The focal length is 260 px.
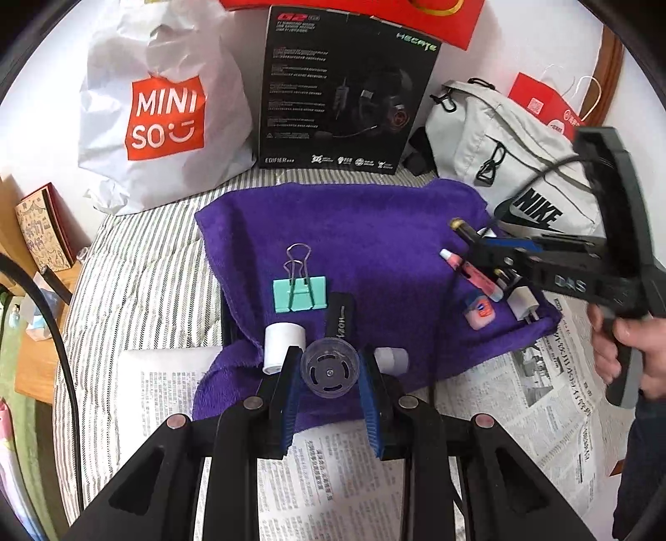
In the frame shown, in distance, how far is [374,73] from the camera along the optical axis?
0.731ft

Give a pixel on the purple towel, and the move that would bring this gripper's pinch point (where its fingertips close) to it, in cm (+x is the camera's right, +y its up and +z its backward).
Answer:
(366,233), offset (4.1, 9.5, -14.1)

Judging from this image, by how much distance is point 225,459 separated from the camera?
52 millimetres

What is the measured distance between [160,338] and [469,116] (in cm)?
44.7

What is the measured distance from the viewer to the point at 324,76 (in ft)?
0.730

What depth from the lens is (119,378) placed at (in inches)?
5.76

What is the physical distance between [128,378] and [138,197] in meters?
0.207

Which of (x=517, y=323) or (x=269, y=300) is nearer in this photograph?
(x=269, y=300)

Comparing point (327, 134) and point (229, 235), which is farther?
point (327, 134)

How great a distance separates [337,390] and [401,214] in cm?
24.0

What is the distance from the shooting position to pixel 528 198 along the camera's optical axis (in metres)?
0.275

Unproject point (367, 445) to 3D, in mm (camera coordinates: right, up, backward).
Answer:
(28, -113, -160)

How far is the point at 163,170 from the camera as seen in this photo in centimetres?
20.8

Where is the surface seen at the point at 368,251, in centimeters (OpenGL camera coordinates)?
(4.0, 3.8, -25.6)

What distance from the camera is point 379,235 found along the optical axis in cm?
27.3

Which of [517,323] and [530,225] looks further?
[530,225]

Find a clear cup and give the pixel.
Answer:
[330,367]

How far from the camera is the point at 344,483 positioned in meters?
0.141

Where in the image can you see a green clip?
(299,294)

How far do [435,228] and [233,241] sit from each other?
0.238 metres
